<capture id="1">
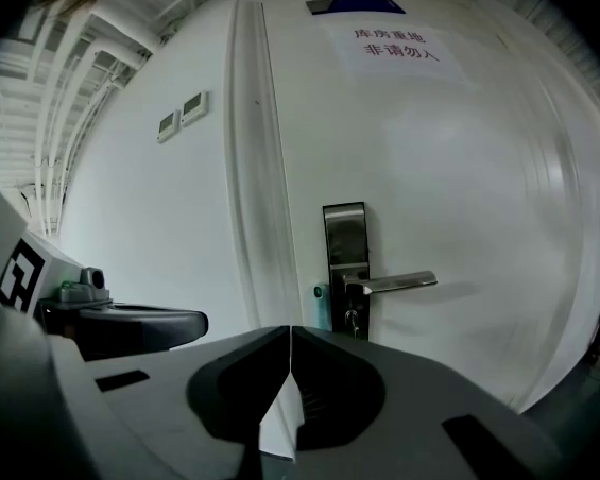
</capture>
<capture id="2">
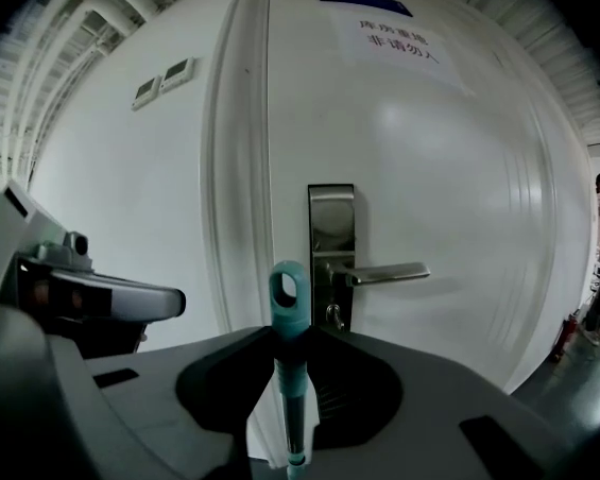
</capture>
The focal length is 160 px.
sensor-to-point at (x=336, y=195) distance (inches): 9
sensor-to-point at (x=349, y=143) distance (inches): 9
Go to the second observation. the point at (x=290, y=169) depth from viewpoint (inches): 9
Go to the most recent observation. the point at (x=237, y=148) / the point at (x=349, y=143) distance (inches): 7
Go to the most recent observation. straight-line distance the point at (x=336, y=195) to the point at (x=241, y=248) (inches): 7
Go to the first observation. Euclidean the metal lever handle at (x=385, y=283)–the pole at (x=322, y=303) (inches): 5
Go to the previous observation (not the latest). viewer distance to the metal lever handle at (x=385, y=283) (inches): 10
